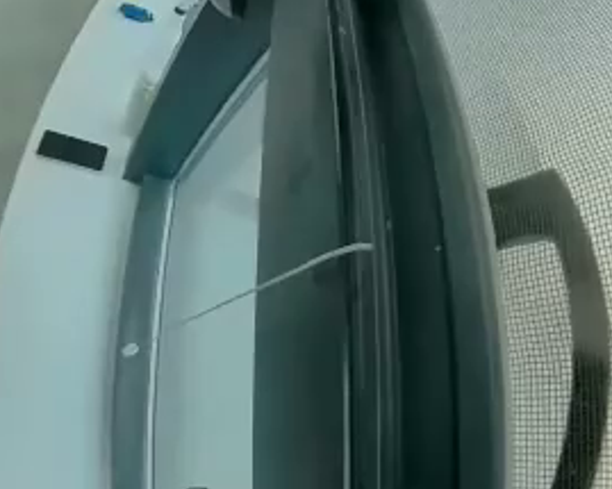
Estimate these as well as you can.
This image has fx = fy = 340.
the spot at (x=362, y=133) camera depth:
137 mm.
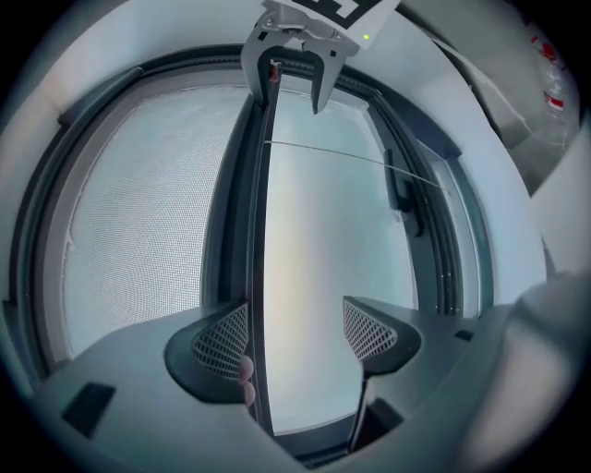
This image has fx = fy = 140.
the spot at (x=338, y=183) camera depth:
235 mm.
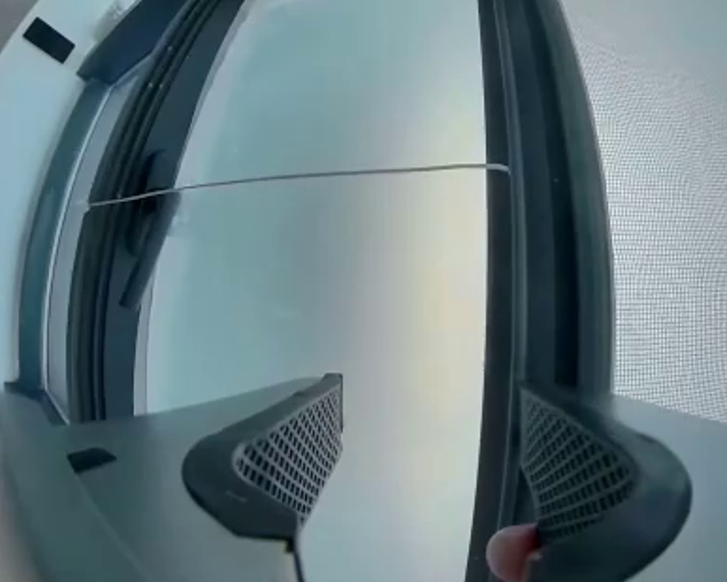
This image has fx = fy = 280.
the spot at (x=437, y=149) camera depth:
184 mm.
